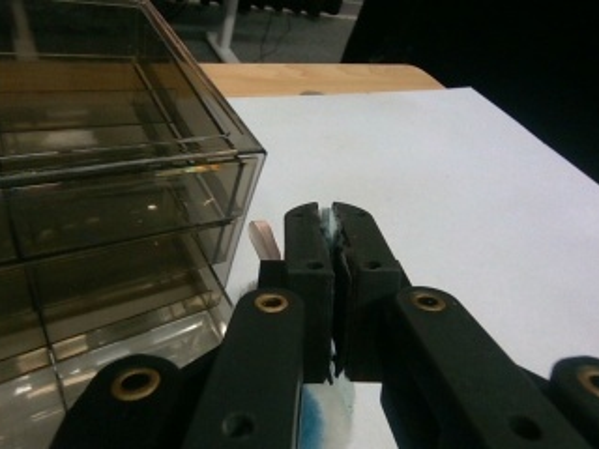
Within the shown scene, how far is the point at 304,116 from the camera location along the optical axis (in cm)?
37.6

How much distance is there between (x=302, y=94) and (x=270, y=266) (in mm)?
388

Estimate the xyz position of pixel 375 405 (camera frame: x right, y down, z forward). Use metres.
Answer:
(0.038, 0.091, 0.206)

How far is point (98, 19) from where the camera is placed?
8.48 inches

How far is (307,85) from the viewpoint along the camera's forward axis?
468mm

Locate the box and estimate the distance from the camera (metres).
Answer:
(60,188), 0.114 metres

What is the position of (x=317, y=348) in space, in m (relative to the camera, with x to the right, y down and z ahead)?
(0.003, 0.025, 0.081)

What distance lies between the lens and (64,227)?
0.412ft

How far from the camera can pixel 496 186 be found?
0.402 metres

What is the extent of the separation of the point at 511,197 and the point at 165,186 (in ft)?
1.180

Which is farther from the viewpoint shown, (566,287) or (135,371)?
(566,287)

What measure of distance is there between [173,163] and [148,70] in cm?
11.3

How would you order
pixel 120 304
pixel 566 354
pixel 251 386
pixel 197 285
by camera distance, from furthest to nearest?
1. pixel 566 354
2. pixel 197 285
3. pixel 120 304
4. pixel 251 386

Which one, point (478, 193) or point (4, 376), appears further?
point (478, 193)

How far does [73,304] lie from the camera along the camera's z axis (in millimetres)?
155

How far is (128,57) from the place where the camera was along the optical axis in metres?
0.231

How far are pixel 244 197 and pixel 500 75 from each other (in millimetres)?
1007

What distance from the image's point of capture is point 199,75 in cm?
16.9
